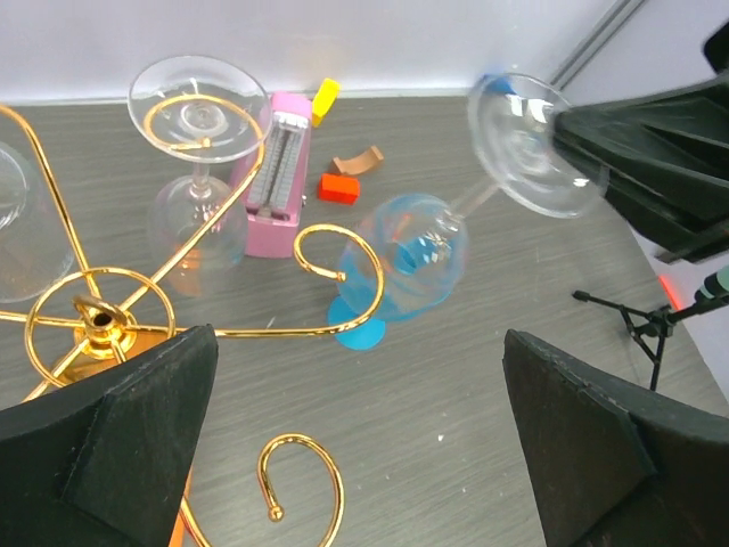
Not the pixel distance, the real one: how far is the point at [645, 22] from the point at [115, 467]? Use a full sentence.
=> The real-world distance between the point at [645, 22] and the point at [115, 467] is approximately 100.0 cm.
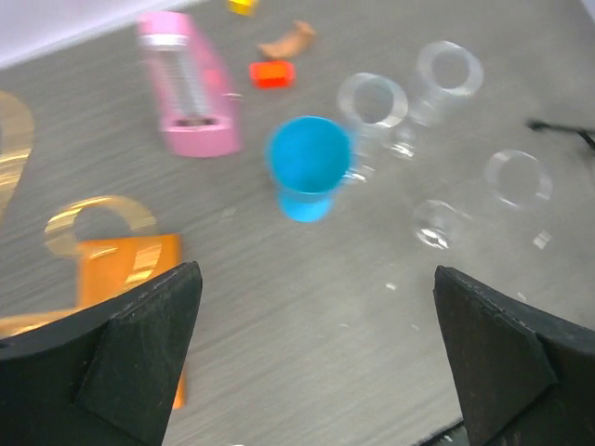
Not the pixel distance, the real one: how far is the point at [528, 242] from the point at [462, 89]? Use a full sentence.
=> The real-world distance between the point at [528, 242] and the point at [462, 89] is approximately 27.3 cm.
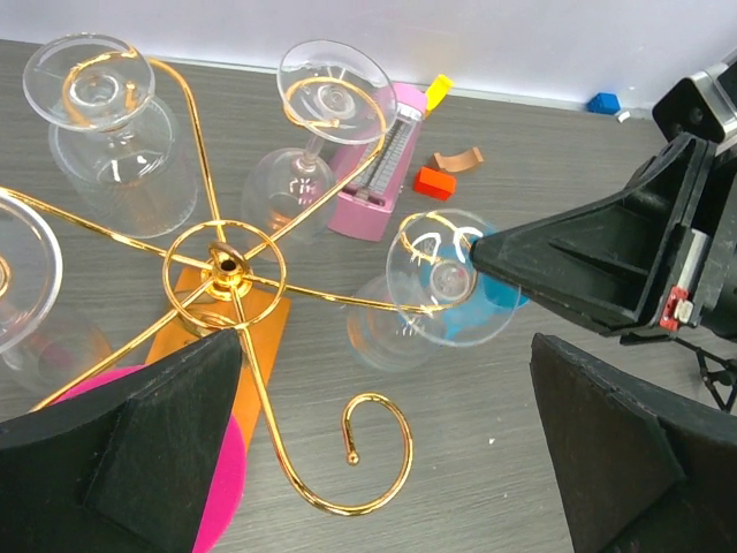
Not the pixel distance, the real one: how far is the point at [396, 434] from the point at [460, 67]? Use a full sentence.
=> The real-world distance between the point at [396, 434] and the point at [460, 67] is approximately 54.7 cm.
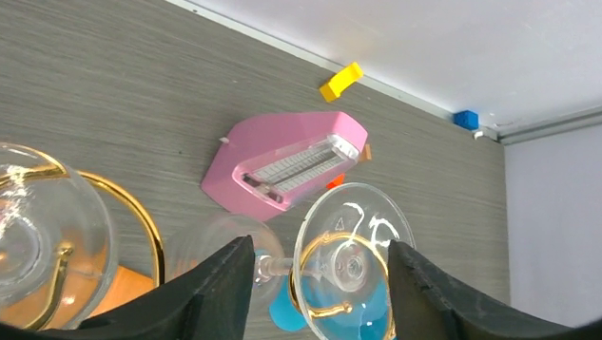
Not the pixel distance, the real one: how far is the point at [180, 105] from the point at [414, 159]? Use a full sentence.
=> The real-world distance between the point at [180, 105] and the point at [414, 159] is approximately 42.1 cm.
